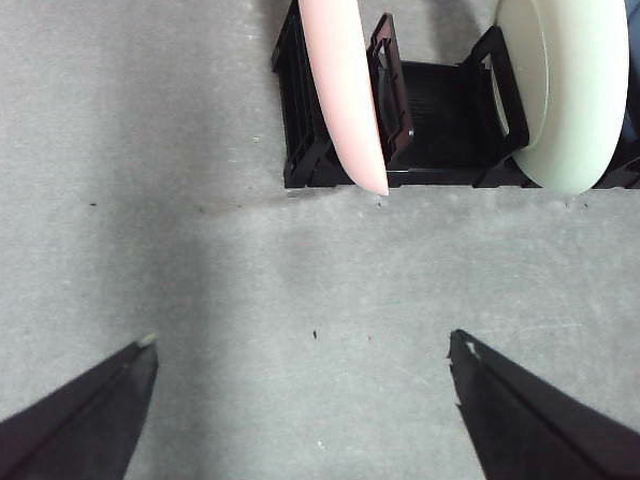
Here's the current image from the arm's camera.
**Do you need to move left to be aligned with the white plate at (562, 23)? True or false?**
false

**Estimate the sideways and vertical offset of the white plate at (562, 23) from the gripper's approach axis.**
right by 5.9 in / up by 3.3 in

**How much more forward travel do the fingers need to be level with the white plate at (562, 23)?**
approx. 8.2 in

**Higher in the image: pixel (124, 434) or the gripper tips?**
the gripper tips

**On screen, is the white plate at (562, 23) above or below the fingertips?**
above

